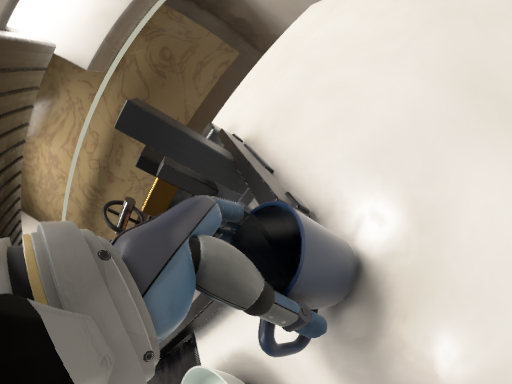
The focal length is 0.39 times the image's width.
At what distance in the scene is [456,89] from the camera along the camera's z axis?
11.3cm

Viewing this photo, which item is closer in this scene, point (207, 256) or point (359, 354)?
point (207, 256)

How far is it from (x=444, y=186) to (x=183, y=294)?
0.190 m

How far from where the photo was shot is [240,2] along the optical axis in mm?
1111

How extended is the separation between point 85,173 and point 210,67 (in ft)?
5.320

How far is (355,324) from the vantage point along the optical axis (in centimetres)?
12.5

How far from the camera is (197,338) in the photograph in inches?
10.57

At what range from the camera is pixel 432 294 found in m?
0.090

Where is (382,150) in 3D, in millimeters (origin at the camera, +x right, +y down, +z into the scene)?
(129, -42, 174)

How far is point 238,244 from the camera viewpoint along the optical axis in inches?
6.31

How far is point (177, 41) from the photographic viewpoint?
129.1cm

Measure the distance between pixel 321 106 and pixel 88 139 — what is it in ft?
6.784

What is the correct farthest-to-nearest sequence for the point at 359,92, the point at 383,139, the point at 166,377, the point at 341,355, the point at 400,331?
the point at 166,377
the point at 359,92
the point at 383,139
the point at 341,355
the point at 400,331

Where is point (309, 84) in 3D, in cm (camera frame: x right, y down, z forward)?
(10.2, -20.4, 33.6)

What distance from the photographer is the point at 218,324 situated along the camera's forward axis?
0.815 ft

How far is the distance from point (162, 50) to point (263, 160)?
5.608 feet

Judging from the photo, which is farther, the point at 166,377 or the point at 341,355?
the point at 166,377

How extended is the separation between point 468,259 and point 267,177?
21.9 cm

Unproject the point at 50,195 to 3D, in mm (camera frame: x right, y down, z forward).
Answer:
(-2346, 40, 1435)

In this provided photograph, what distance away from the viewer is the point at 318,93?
0.301 meters

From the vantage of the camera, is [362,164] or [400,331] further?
[362,164]

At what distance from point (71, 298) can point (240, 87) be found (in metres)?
0.822

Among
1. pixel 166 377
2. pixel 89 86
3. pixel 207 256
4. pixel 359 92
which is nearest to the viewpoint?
pixel 207 256
